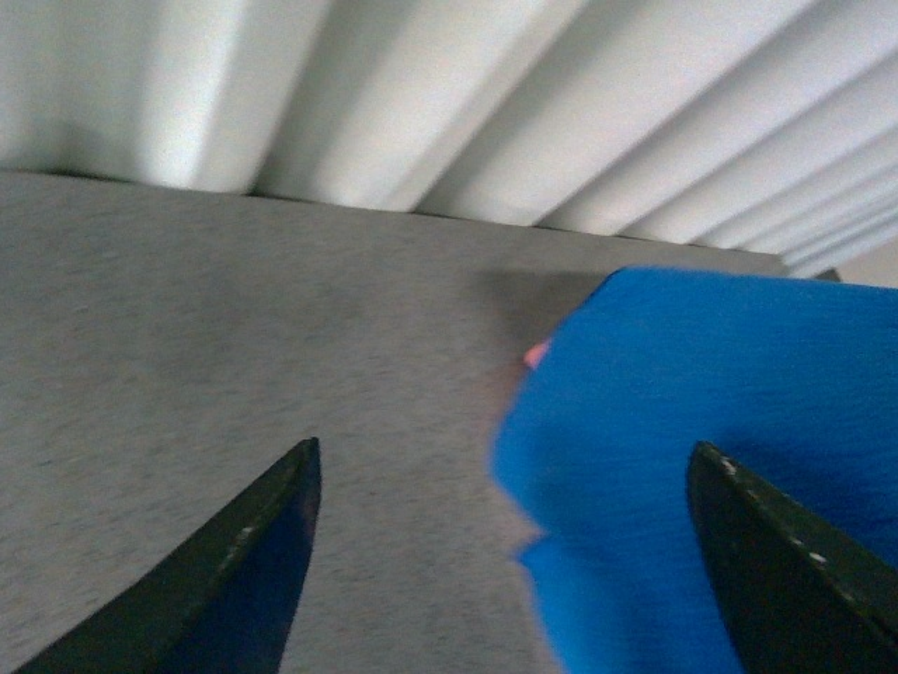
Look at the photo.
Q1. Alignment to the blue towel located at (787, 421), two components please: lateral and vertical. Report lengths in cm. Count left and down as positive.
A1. -5.9, +0.0

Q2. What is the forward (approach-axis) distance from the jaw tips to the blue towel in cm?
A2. 1.2

